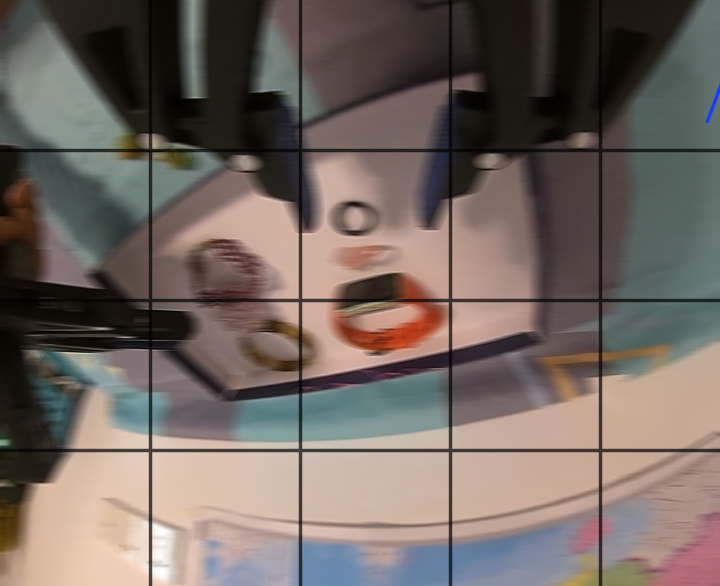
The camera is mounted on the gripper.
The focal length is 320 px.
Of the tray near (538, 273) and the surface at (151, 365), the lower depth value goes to the tray near (538, 273).
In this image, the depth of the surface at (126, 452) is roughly 412 mm.
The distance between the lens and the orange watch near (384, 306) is 191 mm.
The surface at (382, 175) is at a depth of 161 mm.
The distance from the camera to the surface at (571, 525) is 167 mm.
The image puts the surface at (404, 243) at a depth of 189 mm.
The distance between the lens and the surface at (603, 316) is 221 mm.
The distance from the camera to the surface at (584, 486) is 184 mm.
